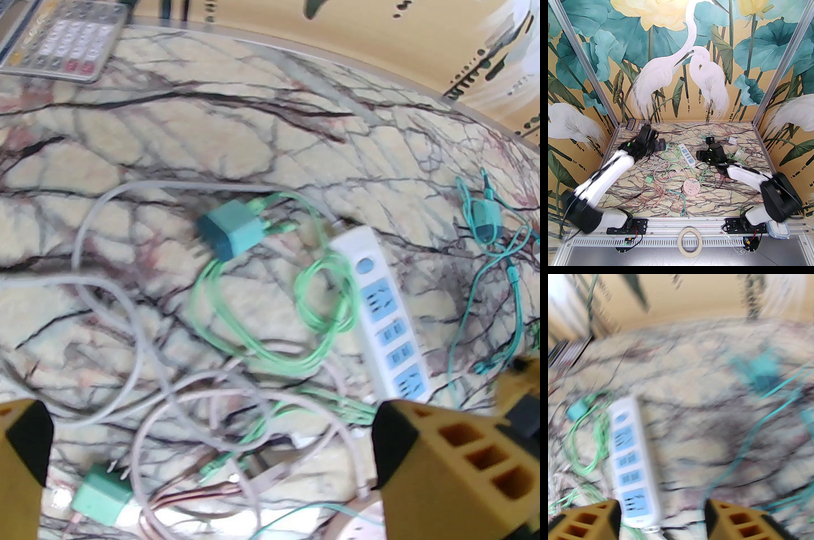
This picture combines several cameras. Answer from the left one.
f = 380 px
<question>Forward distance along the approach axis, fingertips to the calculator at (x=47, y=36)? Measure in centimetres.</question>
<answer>36.9 centimetres</answer>
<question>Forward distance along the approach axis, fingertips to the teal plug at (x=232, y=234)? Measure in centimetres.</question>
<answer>20.7 centimetres</answer>
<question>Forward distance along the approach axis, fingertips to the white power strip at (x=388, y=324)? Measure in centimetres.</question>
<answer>17.1 centimetres</answer>
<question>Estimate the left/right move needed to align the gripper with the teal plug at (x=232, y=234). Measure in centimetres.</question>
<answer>right: 2.8 centimetres</answer>
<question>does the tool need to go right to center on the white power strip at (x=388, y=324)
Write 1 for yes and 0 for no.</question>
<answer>1</answer>
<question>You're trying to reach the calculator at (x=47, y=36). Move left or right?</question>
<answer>left</answer>
